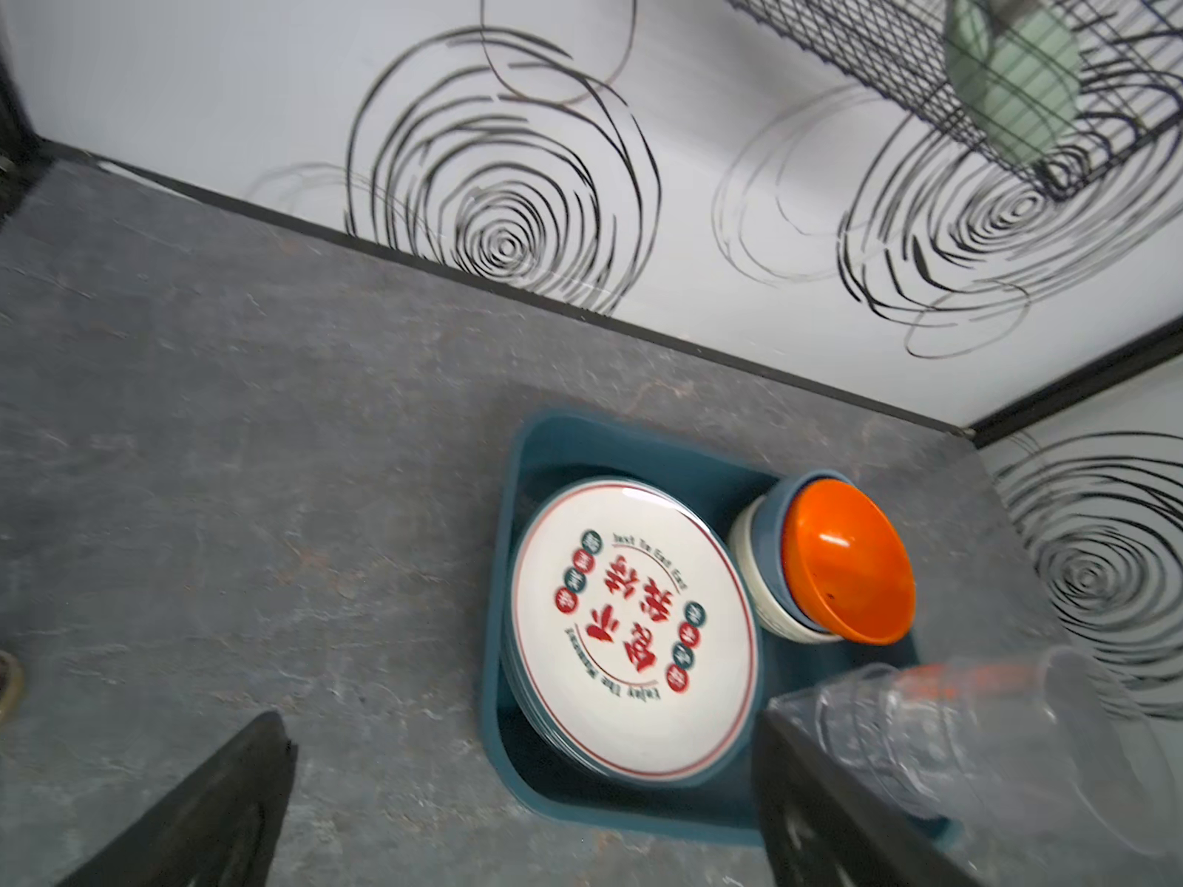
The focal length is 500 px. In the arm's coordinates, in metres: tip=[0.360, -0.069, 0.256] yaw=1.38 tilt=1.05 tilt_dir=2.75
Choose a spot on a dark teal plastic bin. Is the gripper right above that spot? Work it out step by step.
Dark teal plastic bin: pixel (568, 448)
Going straight down, the gripper lands at: (378, 766)
Gap right in the picture ≈ 0.116 m
Gap up in the picture ≈ 0.206 m
Picture right, in the arm's axes = (cos(yaw), sin(yaw)) = (cos(1.38), sin(1.38)) = (0.190, 0.982)
Picture up, in the arm's axes = (-sin(yaw), cos(yaw)) = (-0.982, 0.190)
Move = gap right * picture right + gap up * picture up = 0.116 * (0.190, 0.982) + 0.206 * (-0.982, 0.190) = (-0.180, 0.153) m
New position = tip + move = (0.360, -0.069) + (-0.180, 0.153) = (0.180, 0.084) m
Length of the move = sqrt((-0.180)^2 + 0.153^2) = 0.236 m
Lined up (within 0.02 m)? 0.236 >= 0.02, so no
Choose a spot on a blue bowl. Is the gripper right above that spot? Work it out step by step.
Blue bowl: pixel (766, 531)
Going straight down, the gripper lands at: (378, 766)
Gap right in the picture ≈ 0.257 m
Gap up in the picture ≈ 0.141 m
Picture right, in the arm's axes = (cos(yaw), sin(yaw)) = (cos(1.38), sin(1.38)) = (0.190, 0.982)
Picture up, in the arm's axes = (-sin(yaw), cos(yaw)) = (-0.982, 0.190)
Move = gap right * picture right + gap up * picture up = 0.257 * (0.190, 0.982) + 0.141 * (-0.982, 0.190) = (-0.090, 0.279) m
New position = tip + move = (0.360, -0.069) + (-0.090, 0.279) = (0.270, 0.210) m
Length of the move = sqrt((-0.090)^2 + 0.279^2) = 0.293 m
Lined up (within 0.02 m)? 0.293 >= 0.02, so no
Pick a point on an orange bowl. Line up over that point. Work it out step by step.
Orange bowl: pixel (849, 580)
Going straight down, the gripper lands at: (378, 766)
Gap right in the picture ≈ 0.345 m
Gap up in the picture ≈ 0.119 m
Picture right, in the arm's axes = (cos(yaw), sin(yaw)) = (cos(1.38), sin(1.38)) = (0.190, 0.982)
Picture up, in the arm's axes = (-sin(yaw), cos(yaw)) = (-0.982, 0.190)
Move = gap right * picture right + gap up * picture up = 0.345 * (0.190, 0.982) + 0.119 * (-0.982, 0.190) = (-0.051, 0.361) m
New position = tip + move = (0.360, -0.069) + (-0.051, 0.361) = (0.309, 0.292) m
Length of the move = sqrt((-0.051)^2 + 0.361^2) = 0.365 m
Already lined up (within 0.02 m)? 0.365 >= 0.02, so no
